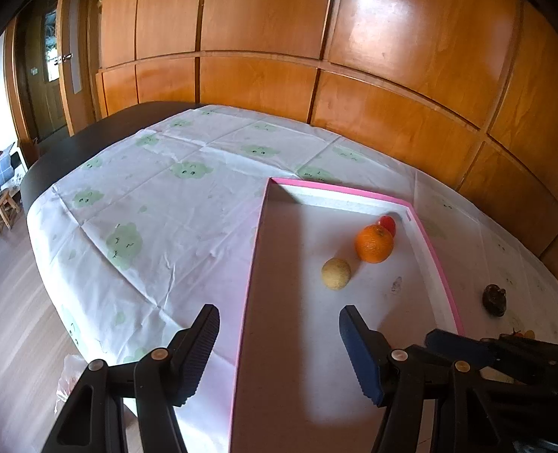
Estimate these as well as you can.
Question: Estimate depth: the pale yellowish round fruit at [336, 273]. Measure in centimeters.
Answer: About 18.3cm.

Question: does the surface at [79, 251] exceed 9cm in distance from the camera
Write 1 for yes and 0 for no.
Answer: 1

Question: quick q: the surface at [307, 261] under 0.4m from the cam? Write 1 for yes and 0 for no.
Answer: 1

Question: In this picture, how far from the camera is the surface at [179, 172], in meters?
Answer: 0.309m from the camera.

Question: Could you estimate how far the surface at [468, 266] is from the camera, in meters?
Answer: Somewhere near 0.248m.

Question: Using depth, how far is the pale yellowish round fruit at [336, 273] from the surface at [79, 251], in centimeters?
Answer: The distance is about 27.1cm.

